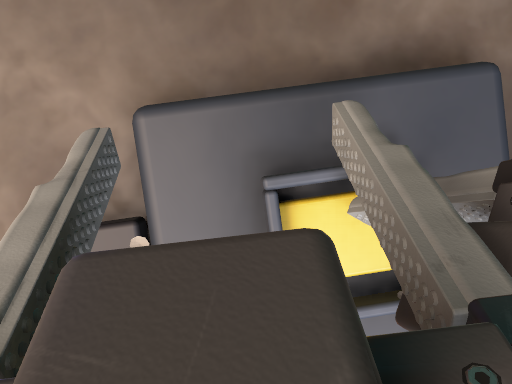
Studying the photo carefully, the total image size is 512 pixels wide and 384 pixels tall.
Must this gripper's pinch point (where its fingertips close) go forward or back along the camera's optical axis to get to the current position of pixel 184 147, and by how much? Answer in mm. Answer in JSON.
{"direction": "forward", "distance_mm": 106}

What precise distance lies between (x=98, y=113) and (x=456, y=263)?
10.41 inches

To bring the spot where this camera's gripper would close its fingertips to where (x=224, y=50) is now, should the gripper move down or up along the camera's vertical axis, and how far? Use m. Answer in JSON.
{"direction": "up", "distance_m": 0.074}

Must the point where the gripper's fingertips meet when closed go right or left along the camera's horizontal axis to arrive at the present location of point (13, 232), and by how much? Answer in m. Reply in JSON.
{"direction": "left", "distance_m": 0.048}

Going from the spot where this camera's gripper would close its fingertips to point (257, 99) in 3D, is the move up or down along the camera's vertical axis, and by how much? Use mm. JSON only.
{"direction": "up", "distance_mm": 36}

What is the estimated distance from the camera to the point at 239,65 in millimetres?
303

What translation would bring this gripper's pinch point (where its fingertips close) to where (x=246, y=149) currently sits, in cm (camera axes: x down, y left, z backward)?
(-0.5, -0.6, -10.9)

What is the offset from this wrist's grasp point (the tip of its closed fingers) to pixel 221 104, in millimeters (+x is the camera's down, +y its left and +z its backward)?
(-32, 9, -107)

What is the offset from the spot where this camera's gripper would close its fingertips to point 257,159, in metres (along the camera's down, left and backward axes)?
(0.001, -0.013, -0.109)

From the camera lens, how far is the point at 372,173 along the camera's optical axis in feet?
0.397

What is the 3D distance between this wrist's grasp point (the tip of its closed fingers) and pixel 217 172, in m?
0.109

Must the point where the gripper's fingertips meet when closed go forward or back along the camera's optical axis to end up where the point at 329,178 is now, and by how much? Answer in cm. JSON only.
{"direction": "forward", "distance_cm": 9.1}

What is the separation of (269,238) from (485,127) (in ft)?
0.917

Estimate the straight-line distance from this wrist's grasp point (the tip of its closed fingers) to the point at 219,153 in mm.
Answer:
108

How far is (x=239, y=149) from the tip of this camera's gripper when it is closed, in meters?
0.108

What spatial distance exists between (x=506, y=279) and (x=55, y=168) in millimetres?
283

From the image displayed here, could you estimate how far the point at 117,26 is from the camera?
0.296m

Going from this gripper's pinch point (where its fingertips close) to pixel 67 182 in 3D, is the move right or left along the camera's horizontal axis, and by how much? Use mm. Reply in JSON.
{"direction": "left", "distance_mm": 42}

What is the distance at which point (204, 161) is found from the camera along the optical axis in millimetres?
274

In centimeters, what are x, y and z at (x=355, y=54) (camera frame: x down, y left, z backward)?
(-9.5, -6.9, -30.7)
